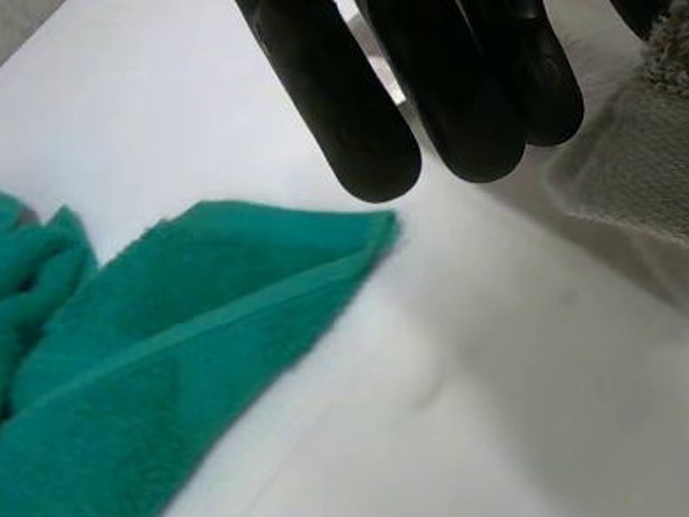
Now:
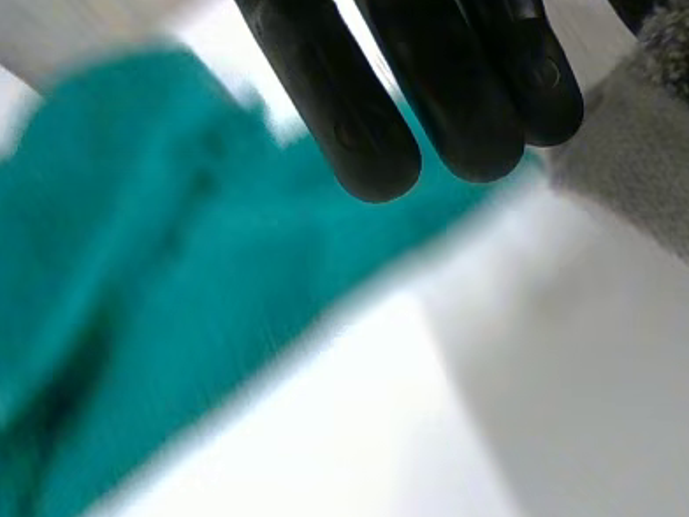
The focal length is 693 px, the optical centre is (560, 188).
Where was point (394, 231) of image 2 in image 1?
[256, 351]
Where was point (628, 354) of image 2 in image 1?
[505, 435]
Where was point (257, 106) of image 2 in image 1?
[72, 225]
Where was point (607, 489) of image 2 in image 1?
out of view
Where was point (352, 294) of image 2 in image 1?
[225, 424]
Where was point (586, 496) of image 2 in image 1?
out of view
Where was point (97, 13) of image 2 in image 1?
out of view
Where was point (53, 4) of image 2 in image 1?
out of view
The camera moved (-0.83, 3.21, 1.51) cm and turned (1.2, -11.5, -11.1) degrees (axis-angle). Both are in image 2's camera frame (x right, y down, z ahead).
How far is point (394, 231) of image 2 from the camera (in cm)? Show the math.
Same point in image 1: (256, 351)
Lens distortion: small
Without the rotation = (256, 351) rotated by (-1.2, 11.5, 11.1) degrees = (384, 310)
Parallax in y = 310 - 231 = 79 px
Pixels from centre = 310 - 188 = 122 px
Depth = (focal length * move down - pixels from centre * move ahead) / parallax = (693 * 3.21 - 122 * 1.51) / 79 = (2224.53 - 184.22) / 79 = 2040.31 / 79 = 25.8 cm
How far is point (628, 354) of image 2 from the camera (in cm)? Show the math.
Same point in image 1: (505, 435)
Lens distortion: small
Without the rotation = (505, 435) rotated by (-1.2, 11.5, 11.1) degrees = (595, 449)
Parallax in y = 449 - 354 = 95 px
Pixels from centre = 449 - 188 = 261 px
Depth = (focal length * move down - pixels from centre * move ahead) / parallax = (693 * 3.21 - 261 * 1.51) / 95 = (2224.53 - 394.11) / 95 = 1830.42 / 95 = 19.3 cm
